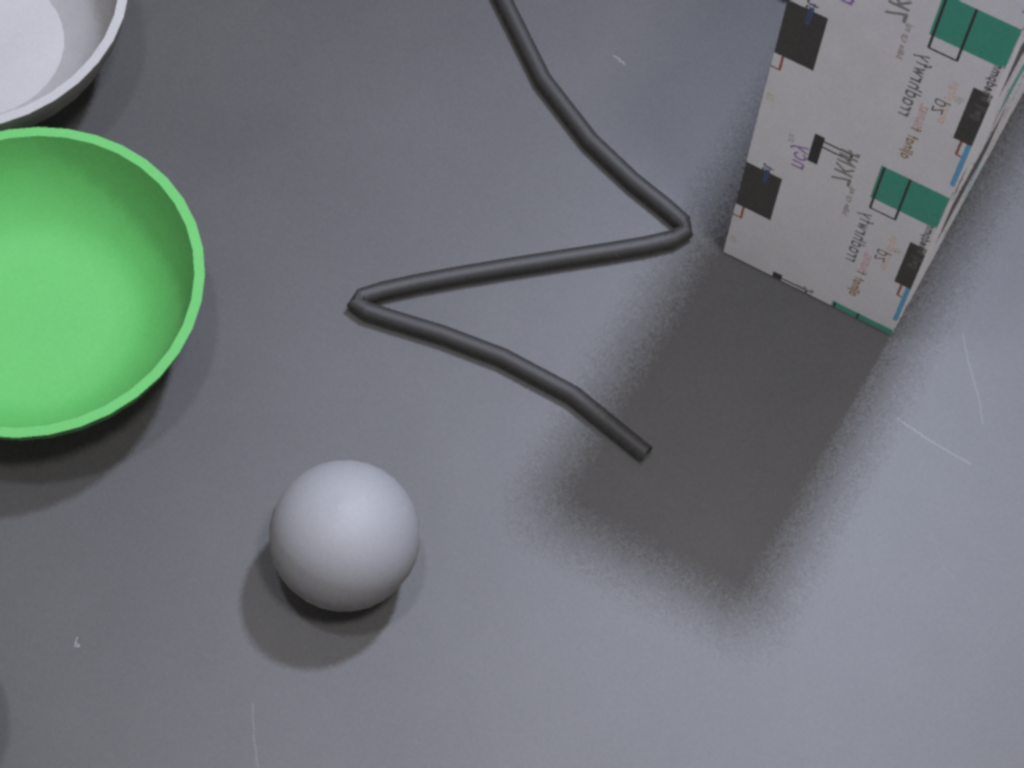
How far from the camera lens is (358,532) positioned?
1.976 feet

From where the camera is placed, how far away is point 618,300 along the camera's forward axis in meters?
0.683

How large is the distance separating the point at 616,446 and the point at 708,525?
37 millimetres

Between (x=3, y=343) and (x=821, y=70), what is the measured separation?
0.259 meters

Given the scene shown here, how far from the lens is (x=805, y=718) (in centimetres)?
62.7

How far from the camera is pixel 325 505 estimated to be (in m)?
0.604

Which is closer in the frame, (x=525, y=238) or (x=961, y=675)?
(x=961, y=675)

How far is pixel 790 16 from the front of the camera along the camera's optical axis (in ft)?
1.882

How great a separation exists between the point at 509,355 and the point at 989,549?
6.08 inches

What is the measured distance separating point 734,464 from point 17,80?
0.260 meters

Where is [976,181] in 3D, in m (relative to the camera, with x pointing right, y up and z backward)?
(0.149, 0.065, -0.706)

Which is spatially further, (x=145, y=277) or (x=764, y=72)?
(x=764, y=72)

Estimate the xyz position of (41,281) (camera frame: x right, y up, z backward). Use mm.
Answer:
(-144, 31, -674)

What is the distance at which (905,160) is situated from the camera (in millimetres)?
600

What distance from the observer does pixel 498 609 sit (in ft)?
2.093

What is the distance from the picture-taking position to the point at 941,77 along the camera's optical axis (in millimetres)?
562

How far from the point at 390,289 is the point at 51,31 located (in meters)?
0.146

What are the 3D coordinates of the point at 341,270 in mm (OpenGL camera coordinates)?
(-53, 35, -684)

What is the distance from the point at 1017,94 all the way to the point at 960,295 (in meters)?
0.065

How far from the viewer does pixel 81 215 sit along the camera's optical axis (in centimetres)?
67.8
